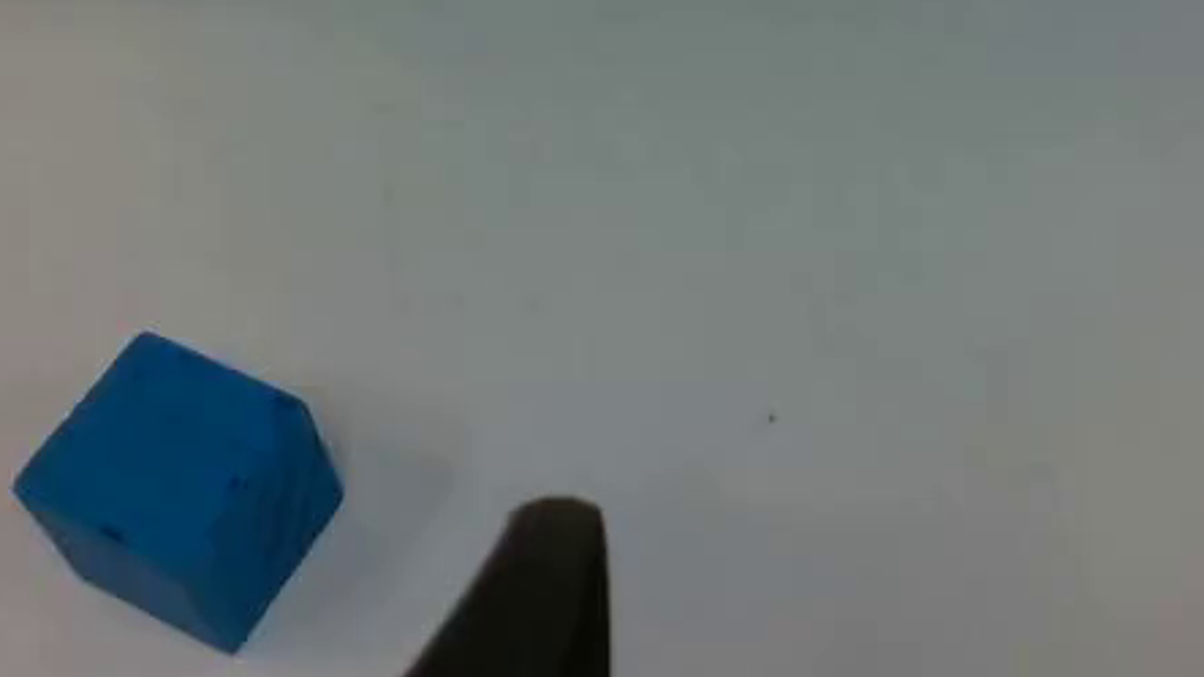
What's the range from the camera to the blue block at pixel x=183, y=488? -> 38.4 cm
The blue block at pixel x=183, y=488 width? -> 6.7 cm
